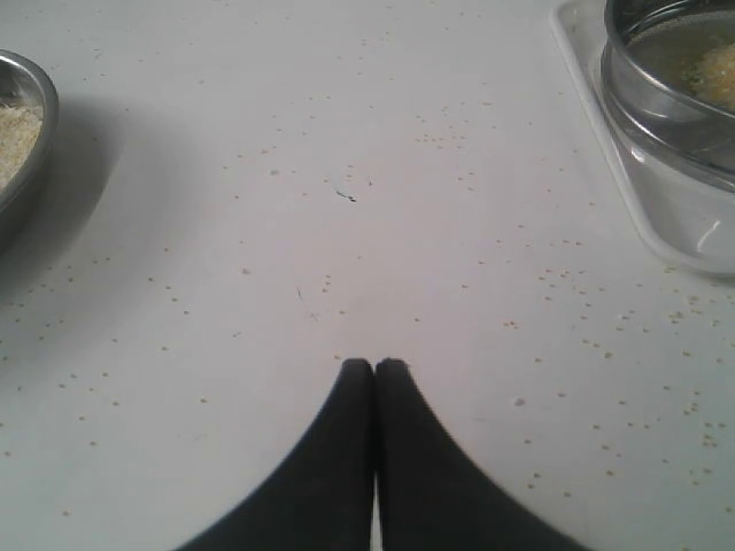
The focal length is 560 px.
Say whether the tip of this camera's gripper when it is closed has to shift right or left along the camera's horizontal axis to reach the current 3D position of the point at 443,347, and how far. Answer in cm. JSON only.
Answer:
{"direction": "right", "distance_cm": 3.4}

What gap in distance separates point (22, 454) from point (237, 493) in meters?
0.094

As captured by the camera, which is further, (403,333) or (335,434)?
(403,333)

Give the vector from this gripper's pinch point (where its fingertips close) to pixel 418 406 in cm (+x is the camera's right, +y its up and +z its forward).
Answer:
(0.7, 0.6, -2.5)

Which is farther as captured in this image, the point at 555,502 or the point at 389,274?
the point at 389,274

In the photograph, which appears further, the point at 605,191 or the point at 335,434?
the point at 605,191

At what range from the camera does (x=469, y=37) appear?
42.4 cm

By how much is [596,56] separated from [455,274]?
8.49 inches

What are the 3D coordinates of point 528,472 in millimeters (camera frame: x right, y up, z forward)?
(62, -85, 218)

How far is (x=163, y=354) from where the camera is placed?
26.3 centimetres

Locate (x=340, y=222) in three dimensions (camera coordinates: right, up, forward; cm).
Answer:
(-1.4, 1.5, 31.0)

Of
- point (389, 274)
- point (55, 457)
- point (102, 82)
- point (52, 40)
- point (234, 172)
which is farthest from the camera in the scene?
point (52, 40)

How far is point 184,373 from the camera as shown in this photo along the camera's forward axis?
25.5cm

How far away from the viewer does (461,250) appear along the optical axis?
29.2 cm

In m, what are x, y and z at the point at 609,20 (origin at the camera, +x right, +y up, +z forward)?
(0.144, 0.136, 0.338)

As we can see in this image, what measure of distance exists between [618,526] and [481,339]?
0.087 m

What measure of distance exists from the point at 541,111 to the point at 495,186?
0.077 meters

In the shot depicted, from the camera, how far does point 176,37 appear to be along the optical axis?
447 millimetres

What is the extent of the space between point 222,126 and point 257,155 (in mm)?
41

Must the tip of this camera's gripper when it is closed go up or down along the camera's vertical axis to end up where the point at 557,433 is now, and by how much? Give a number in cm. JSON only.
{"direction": "down", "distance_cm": 4.1}

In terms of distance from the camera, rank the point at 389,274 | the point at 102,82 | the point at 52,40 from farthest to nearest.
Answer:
the point at 52,40 > the point at 102,82 > the point at 389,274

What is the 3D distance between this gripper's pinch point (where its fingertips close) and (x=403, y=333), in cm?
14.3

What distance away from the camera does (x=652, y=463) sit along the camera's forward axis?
0.218 m

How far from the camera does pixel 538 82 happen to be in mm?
383

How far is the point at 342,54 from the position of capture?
0.419m

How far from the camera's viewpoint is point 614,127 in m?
0.343
